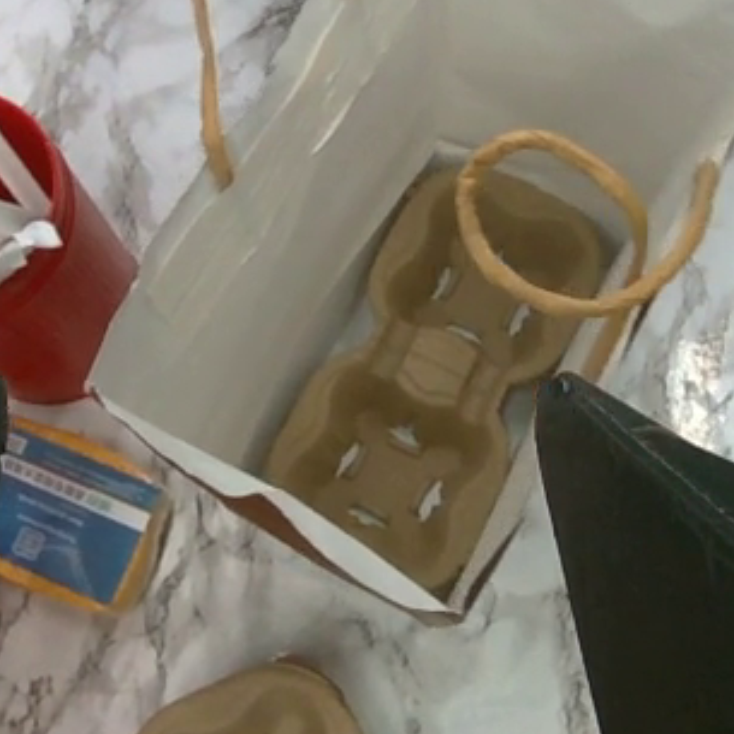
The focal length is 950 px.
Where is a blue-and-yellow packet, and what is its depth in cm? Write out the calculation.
Position in the image: (73, 513)
Edge pixels: (49, 594), (99, 443)
Apparent size = sqrt((99 - 49)^2 + (594 - 443)^2) = 159 px
Physical size: about 7.5 cm
Depth = focal length * physical size / apparent size = 950 * 7.5 / 159 = 44.8 cm
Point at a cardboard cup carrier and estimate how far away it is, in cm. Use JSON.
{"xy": [434, 388], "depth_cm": 45.8}
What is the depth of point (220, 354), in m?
0.32
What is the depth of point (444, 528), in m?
0.45
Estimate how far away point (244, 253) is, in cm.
29.8
